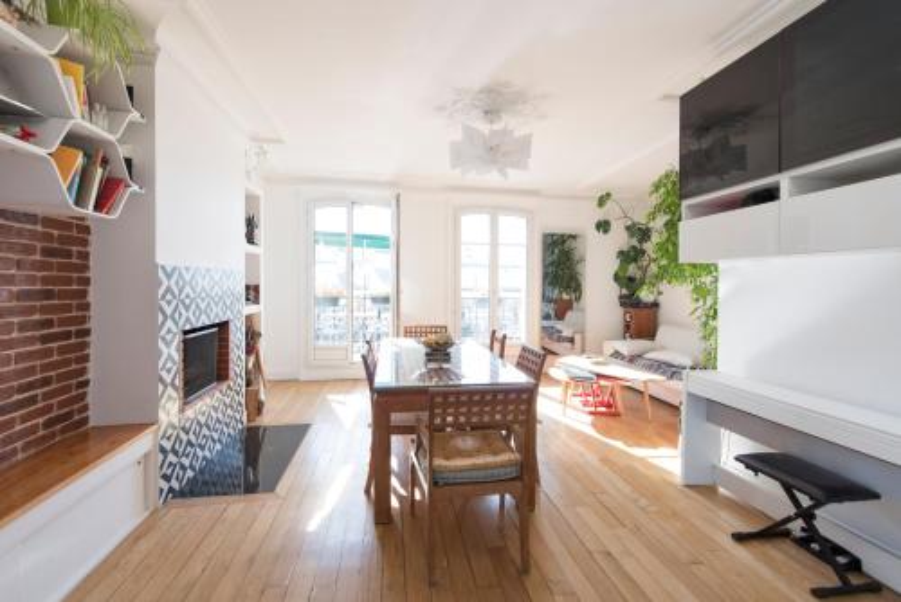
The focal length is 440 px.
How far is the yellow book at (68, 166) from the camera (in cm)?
182.8
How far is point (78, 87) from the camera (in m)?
1.847
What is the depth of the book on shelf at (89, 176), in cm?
198.9
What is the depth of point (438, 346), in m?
3.184
